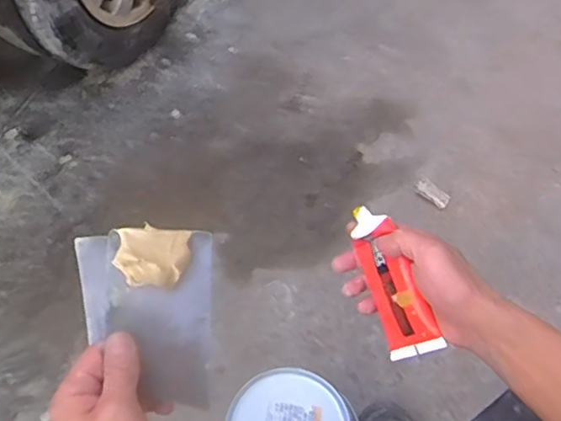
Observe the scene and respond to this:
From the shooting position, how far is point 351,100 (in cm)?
126.0

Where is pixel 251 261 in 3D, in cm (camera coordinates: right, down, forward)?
(-5.1, 8.8, 104.9)

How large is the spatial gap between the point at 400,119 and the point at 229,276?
480mm

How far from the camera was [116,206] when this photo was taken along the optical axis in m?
1.11

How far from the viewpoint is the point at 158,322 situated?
1.398 ft

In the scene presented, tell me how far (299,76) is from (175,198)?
1.272 feet

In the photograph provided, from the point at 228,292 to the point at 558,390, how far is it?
64.3 cm

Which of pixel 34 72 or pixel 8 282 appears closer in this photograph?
pixel 8 282

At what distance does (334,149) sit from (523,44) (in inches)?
21.68

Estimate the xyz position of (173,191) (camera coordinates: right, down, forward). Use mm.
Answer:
(-198, -35, 1132)

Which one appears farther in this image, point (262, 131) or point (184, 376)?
point (262, 131)

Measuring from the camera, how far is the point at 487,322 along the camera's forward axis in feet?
1.48

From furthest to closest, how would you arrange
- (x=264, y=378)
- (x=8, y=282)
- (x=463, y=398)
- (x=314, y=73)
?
(x=314, y=73) → (x=8, y=282) → (x=463, y=398) → (x=264, y=378)

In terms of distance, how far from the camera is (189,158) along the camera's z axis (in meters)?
1.17

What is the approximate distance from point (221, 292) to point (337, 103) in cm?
48.6

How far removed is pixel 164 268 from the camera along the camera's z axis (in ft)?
1.34

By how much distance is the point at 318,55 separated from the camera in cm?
131.3

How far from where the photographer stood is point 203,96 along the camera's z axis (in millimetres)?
1260

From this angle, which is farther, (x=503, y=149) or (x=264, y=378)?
(x=503, y=149)

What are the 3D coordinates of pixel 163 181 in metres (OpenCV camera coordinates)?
(-0.218, -0.054, 1.143)

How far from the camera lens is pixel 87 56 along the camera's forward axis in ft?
3.73

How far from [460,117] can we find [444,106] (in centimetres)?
4.3

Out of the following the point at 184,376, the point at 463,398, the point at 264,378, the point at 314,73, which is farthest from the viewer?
the point at 314,73
